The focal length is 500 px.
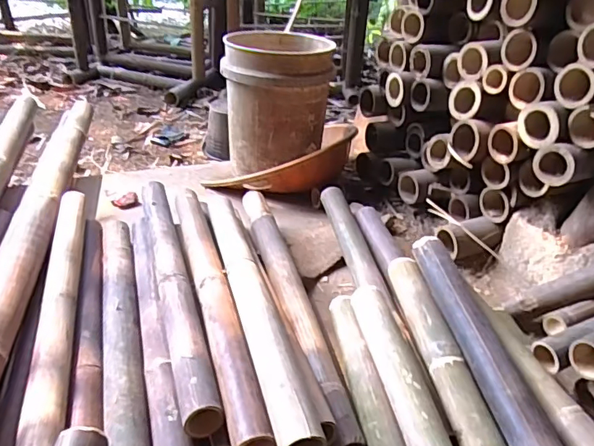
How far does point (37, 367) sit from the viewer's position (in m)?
0.685

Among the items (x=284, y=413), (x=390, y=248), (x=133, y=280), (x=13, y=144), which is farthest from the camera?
(x=13, y=144)

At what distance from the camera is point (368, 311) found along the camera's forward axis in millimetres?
812

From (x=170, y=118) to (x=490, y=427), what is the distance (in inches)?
77.44

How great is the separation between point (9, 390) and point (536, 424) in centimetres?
70.0

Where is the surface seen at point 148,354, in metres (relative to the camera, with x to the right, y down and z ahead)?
(-0.229, 0.203, 0.764)

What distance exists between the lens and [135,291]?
0.895 m

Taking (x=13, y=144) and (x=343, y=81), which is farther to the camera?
(x=343, y=81)

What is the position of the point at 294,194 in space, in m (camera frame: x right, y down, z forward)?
(-0.007, -0.076, 1.333)

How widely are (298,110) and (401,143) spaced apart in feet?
0.937

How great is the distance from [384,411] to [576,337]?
29.6 cm

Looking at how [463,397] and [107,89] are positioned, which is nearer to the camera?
[463,397]

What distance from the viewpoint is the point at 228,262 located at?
0.881 metres

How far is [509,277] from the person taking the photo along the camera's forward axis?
102.6cm

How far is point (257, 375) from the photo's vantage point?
2.183 feet

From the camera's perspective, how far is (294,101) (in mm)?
1232

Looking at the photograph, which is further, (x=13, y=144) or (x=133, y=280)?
(x=13, y=144)

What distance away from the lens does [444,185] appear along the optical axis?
1212 mm

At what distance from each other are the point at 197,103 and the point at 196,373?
1941mm

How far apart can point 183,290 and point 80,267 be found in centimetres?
22.1

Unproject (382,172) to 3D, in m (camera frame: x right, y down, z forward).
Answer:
(0.224, -0.132, 1.296)

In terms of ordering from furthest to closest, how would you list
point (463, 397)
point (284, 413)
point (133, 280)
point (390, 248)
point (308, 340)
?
point (390, 248), point (133, 280), point (308, 340), point (463, 397), point (284, 413)

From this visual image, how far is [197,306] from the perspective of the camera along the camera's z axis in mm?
824
